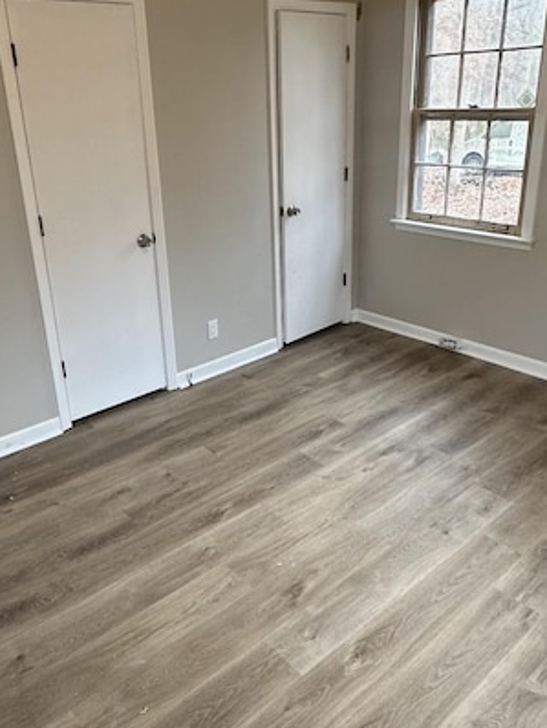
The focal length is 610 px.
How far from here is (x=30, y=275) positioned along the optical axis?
2.84m

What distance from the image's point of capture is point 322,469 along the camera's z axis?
2.81m

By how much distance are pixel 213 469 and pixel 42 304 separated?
1.15m

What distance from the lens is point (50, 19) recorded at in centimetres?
257

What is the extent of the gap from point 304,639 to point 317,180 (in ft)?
9.30

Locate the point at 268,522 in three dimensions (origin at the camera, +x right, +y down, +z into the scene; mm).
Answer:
(-32, 627, 2483)

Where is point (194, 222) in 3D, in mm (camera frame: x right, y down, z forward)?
(-456, -809, 3380)

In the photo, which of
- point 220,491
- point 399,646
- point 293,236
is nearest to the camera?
point 399,646

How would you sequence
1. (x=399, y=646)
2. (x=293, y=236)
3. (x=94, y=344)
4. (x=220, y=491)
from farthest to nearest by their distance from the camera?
(x=293, y=236)
(x=94, y=344)
(x=220, y=491)
(x=399, y=646)

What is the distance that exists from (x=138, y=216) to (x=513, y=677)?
8.34 feet

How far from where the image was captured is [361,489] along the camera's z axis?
105 inches

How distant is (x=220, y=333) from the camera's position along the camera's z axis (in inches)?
147

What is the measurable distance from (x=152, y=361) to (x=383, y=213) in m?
1.85

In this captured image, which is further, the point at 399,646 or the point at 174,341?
the point at 174,341

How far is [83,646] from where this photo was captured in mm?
1964

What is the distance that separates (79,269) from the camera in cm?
300

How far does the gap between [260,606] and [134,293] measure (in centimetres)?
182

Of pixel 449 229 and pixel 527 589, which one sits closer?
pixel 527 589

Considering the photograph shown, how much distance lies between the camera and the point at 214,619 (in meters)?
2.05

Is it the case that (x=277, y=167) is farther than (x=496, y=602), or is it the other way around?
(x=277, y=167)

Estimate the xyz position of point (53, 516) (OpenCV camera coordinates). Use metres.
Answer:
(-0.93, 0.63, 2.55)

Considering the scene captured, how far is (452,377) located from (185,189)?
1.88m

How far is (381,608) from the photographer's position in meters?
2.08
